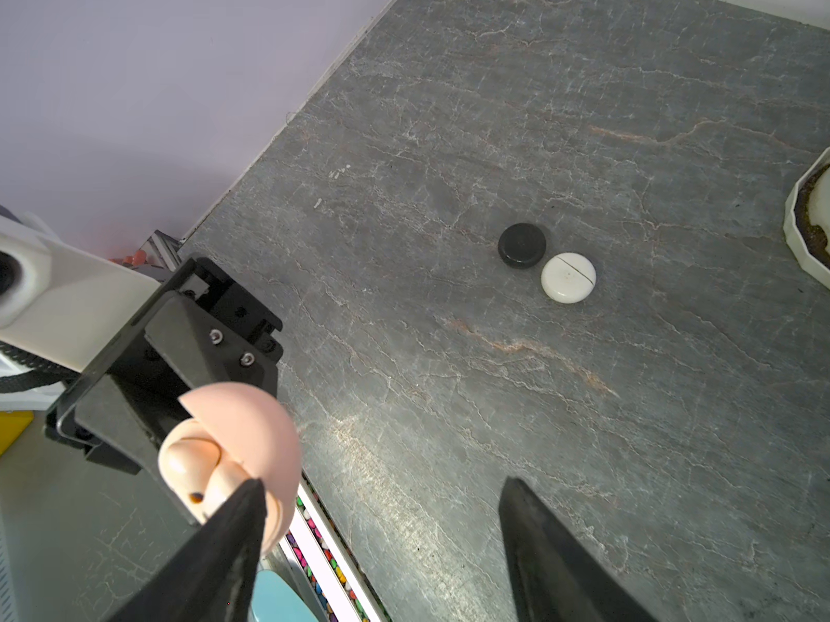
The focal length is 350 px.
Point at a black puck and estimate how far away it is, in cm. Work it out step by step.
Position in the image: (522, 240)
Edges: (521, 223), (521, 268)
Apparent size = 268 − 223 = 45 px
True size ≈ 4.9 cm
Depth = focal length × true size ÷ apparent size = 350 × 4.9 ÷ 45 = 38.1 cm
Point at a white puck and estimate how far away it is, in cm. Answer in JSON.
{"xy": [567, 273], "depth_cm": 35.5}
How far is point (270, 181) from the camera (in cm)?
57.1
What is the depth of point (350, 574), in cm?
36.8
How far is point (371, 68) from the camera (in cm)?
56.4
